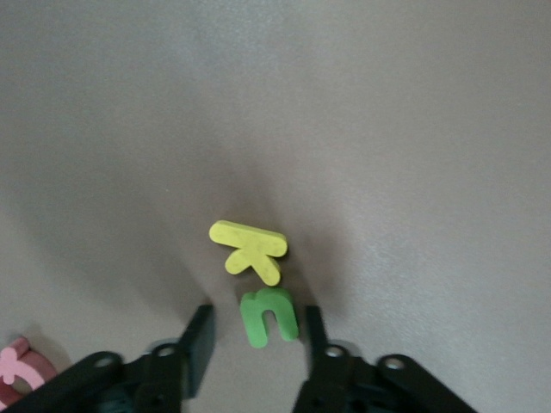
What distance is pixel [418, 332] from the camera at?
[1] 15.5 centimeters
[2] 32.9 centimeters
1
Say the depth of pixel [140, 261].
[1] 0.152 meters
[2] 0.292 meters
1
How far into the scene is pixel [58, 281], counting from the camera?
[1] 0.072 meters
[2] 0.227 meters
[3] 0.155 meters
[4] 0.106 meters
3
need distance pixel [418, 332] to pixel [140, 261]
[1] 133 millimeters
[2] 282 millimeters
1
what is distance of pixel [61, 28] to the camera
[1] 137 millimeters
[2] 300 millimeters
1
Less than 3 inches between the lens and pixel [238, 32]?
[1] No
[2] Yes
1
